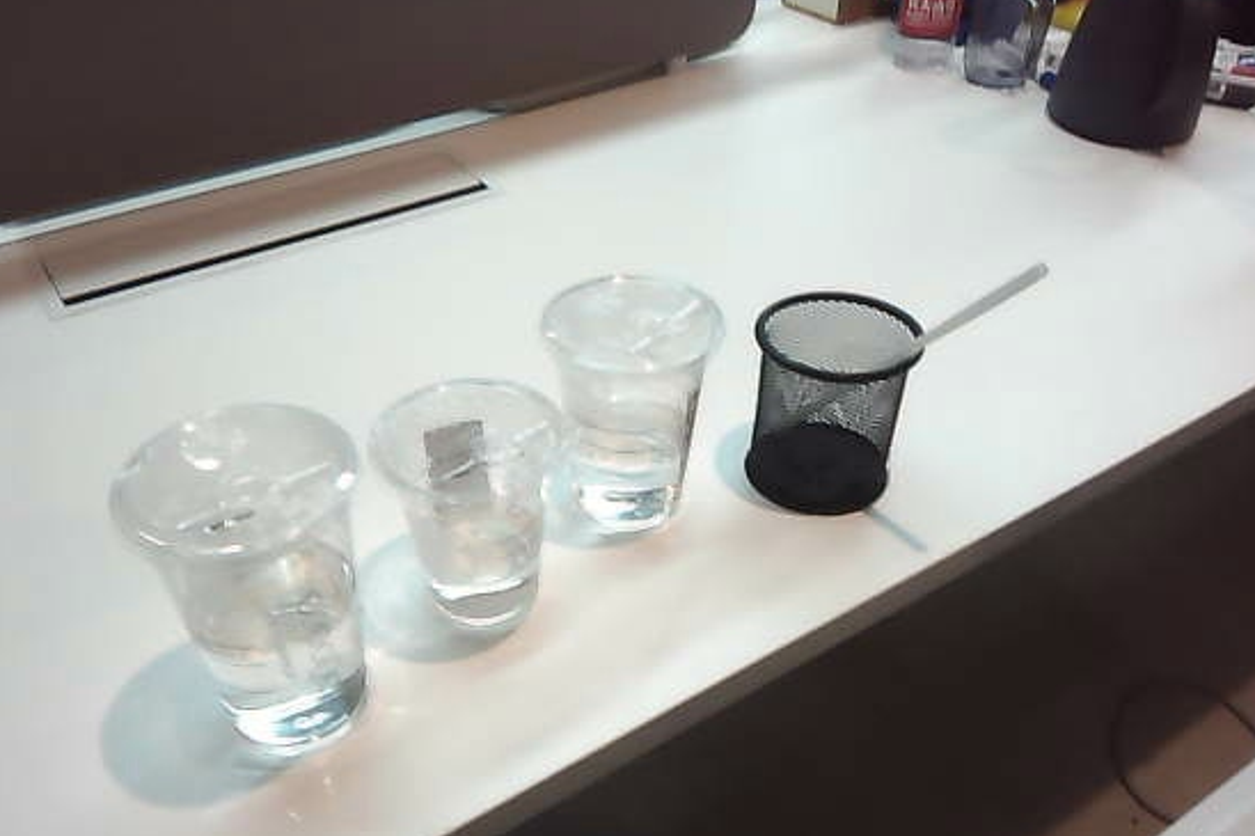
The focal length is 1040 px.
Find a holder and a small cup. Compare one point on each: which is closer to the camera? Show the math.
Holder: at (832, 392), depth ≈ 55.8 cm
Small cup: at (468, 495), depth ≈ 47.1 cm
Depths: 47.1 < 55.8
Closer to the camera: small cup
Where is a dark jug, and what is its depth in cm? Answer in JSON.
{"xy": [1134, 40], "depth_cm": 94.5}
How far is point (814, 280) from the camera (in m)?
0.81
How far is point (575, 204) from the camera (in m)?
0.93
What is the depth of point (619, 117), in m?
1.07
